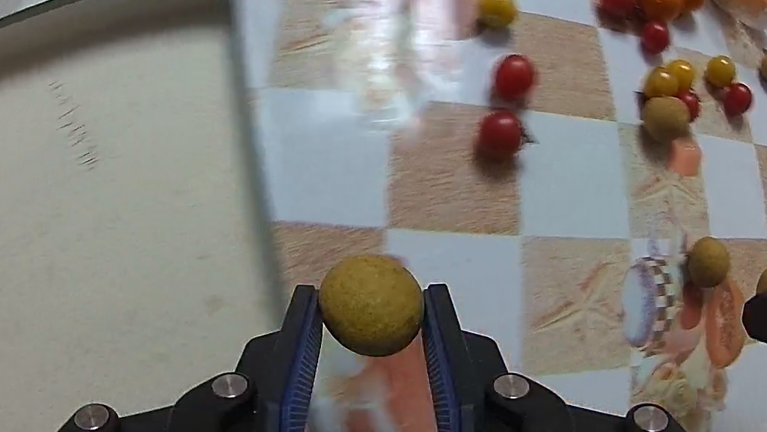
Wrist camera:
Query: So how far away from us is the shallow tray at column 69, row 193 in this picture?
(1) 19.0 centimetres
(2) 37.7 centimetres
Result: (1) 19.0 centimetres
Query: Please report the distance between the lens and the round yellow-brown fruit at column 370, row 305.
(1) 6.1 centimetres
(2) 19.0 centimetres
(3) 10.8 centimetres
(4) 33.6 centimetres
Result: (3) 10.8 centimetres
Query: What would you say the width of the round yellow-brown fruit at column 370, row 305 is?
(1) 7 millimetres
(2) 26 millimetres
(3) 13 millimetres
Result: (2) 26 millimetres
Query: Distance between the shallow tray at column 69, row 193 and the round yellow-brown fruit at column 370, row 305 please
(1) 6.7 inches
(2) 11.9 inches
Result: (1) 6.7 inches
